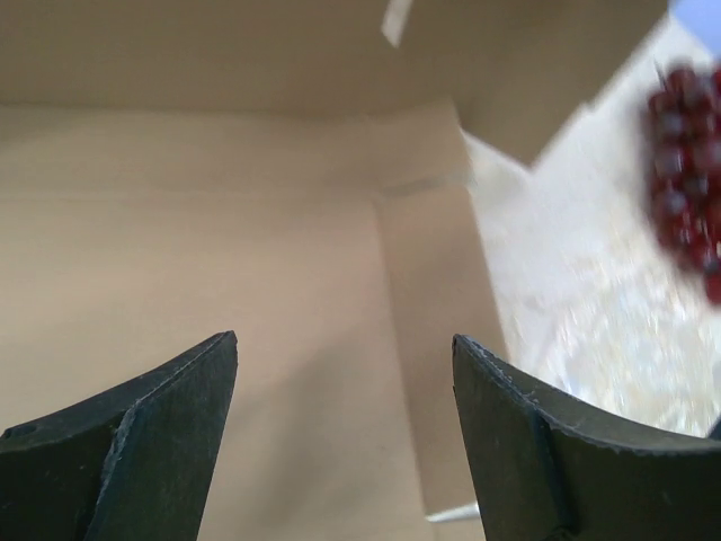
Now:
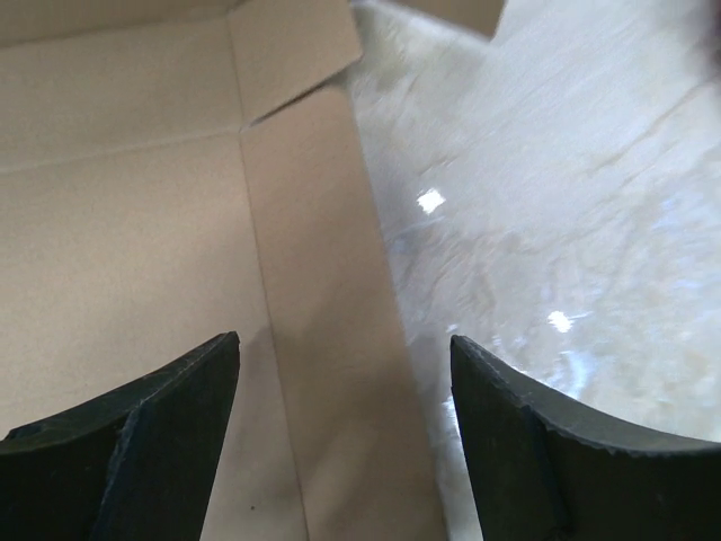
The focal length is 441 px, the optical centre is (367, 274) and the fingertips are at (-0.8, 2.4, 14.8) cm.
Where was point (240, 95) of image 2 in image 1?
[376, 172]
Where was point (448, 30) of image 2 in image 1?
[502, 159]
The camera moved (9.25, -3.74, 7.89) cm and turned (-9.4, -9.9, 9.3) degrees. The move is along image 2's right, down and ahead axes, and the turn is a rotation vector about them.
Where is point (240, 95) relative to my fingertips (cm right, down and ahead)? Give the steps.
Match in image 1: (376, 172)
Lens distortion: small
Without the rotation = (376, 172) rotated by (9.4, 9.9, -9.3) degrees = (432, 83)
Disparity in x = 432 - 240 = 192 px
Pixels from centre = 432 - 367 = 65 px
Depth = (focal length × move right - pixels from centre × move ahead) / disparity = (441 × 9.25 - 65 × 7.89) / 192 = (4079.25 - 512.85) / 192 = 3566.4 / 192 = 18.6 cm
Right of the camera = (x - centre x) × depth / focal length = (240 - 367) × 18.6 / 441 = -5.4 cm
Down from the camera = (y - centre y) × depth / focal length = (95 - 274) × 18.6 / 441 = -7.5 cm
From the fingertips = (right, down, depth) - fingertips = (-5.4, -7.5, 18.6) - (-0.8, 2.4, 14.8) = (-4.6, -9.9, 3.8) cm
Would closing now pinch that exact spot? no
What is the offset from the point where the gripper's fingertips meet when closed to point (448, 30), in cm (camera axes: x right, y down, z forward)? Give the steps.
Match in image 1: (502, 159)
Lens distortion: small
Without the rotation = (502, 159) rotated by (9.4, 9.9, -9.3) degrees = (573, 36)
Disparity in x = 573 - 448 = 125 px
Pixels from centre = 573 - 367 = 206 px
Depth = (focal length × move right - pixels from centre × move ahead) / disparity = (441 × 9.25 - 206 × 7.89) / 125 = (4079.25 - 1625.34) / 125 = 2453.91 / 125 = 19.6 cm
Right of the camera = (x - centre x) × depth / focal length = (448 - 367) × 19.6 / 441 = 3.6 cm
Down from the camera = (y - centre y) × depth / focal length = (30 - 274) × 19.6 / 441 = -10.8 cm
From the fingertips = (right, down, depth) - fingertips = (3.6, -10.8, 19.6) - (-0.8, 2.4, 14.8) = (4.4, -13.2, 4.8) cm
Would closing now pinch that exact spot? no
